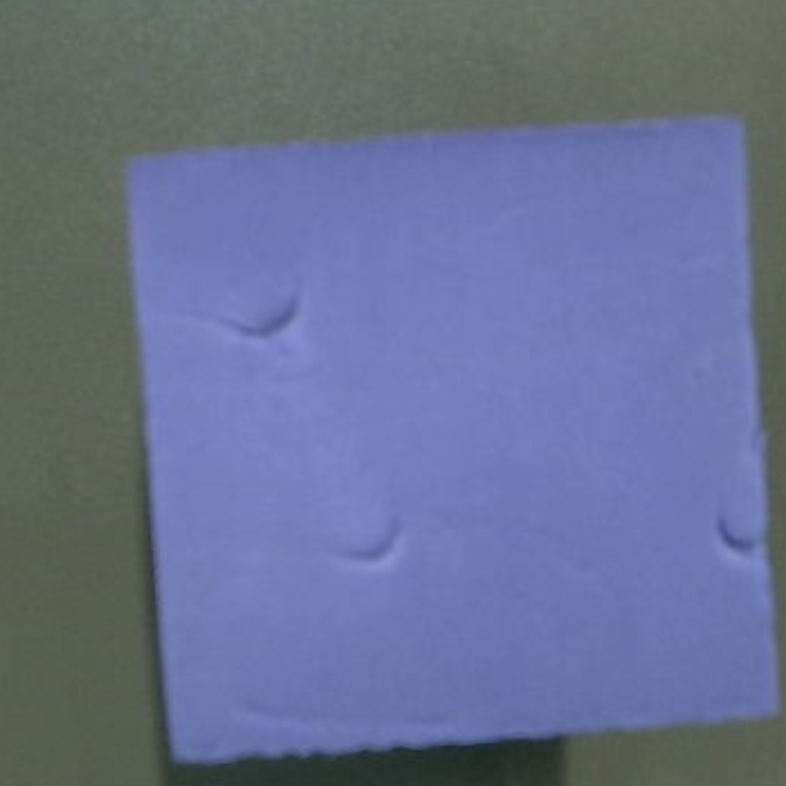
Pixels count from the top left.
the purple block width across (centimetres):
6.0
